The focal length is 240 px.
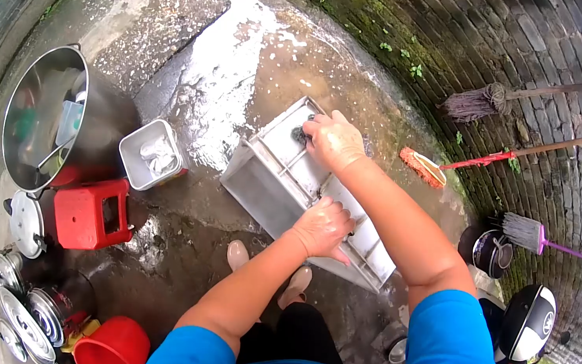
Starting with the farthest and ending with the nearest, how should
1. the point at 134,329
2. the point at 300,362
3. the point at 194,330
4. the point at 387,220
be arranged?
the point at 134,329, the point at 300,362, the point at 387,220, the point at 194,330

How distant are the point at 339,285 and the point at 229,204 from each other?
70.5cm

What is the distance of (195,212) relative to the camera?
1.021 metres

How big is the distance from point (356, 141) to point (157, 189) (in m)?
0.924

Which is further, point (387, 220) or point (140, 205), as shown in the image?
point (140, 205)

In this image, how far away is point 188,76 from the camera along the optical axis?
3.339ft

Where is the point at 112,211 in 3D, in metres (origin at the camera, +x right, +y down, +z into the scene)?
(-0.891, 0.121, 0.958)

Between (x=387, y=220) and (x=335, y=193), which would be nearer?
(x=387, y=220)

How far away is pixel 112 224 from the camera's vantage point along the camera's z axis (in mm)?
1032

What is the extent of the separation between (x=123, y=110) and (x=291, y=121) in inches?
31.95

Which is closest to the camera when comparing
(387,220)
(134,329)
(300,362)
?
(387,220)

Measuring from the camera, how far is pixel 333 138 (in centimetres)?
37.6

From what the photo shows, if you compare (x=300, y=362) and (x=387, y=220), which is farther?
(x=300, y=362)

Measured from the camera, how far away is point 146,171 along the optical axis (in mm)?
942

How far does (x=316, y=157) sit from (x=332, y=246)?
16.0 centimetres

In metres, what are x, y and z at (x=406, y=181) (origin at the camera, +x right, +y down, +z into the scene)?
(0.659, -0.014, 1.274)

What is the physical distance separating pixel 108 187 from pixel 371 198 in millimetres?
972

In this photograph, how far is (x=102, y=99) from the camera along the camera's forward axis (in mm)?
694

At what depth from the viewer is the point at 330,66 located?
1.154 m

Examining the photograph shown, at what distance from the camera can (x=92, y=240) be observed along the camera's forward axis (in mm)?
664

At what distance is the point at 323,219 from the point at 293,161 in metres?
0.121

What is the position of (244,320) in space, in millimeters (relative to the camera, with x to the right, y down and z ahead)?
(-66, 193, 296)

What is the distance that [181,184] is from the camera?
1008mm
